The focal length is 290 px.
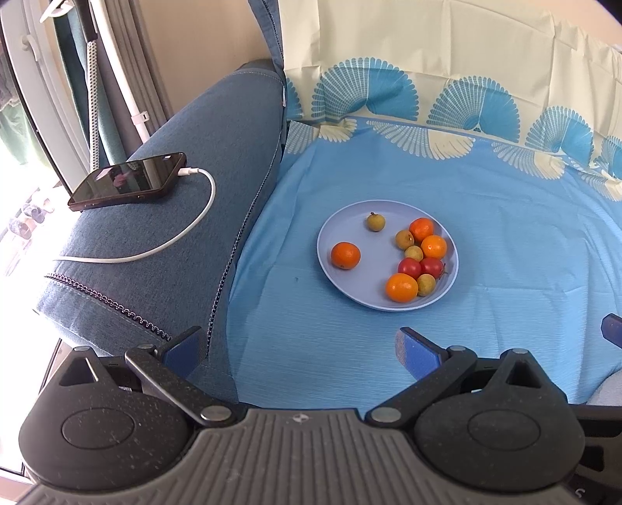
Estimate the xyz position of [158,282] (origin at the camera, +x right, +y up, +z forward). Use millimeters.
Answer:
(-128, -21, 233)

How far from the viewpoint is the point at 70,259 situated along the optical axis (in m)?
0.21

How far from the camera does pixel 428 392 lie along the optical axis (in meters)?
0.07

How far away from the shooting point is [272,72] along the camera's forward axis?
591 mm

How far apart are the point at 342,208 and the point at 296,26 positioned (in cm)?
45.6

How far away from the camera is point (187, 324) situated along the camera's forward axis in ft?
0.85

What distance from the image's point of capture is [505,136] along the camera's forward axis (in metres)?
0.56

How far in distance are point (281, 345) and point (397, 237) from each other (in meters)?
0.21

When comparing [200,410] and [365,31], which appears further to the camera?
[365,31]

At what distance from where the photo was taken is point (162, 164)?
28.5 centimetres

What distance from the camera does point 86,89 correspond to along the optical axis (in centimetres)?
51.0

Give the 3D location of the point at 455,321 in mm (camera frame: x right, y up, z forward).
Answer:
(187, -76, 315)

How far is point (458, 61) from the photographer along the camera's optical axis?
47.4 cm

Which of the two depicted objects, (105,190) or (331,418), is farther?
(105,190)

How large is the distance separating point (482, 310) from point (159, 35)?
1.10m

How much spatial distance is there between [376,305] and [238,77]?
22.35 inches

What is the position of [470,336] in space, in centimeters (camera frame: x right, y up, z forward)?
(20.3, -9.3, 30.0)

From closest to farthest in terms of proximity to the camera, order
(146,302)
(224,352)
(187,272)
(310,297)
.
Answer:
(146,302), (187,272), (224,352), (310,297)

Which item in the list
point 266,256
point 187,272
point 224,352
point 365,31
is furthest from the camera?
point 365,31

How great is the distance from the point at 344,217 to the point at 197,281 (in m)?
0.23

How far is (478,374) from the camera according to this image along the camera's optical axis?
0.08 metres

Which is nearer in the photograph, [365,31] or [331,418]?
[331,418]

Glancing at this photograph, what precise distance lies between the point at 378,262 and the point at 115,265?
312mm
